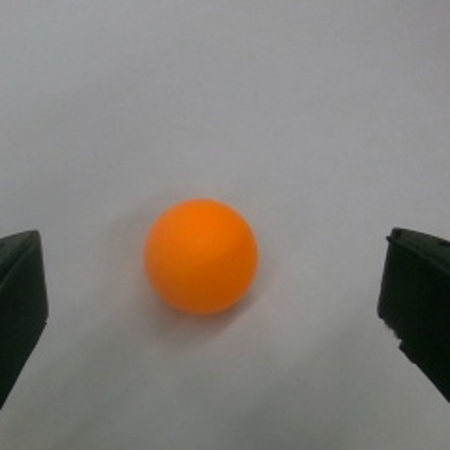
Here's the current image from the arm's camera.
[request] How broad is the orange ball at (201, 250) in centimeters?
[reply] 3.7
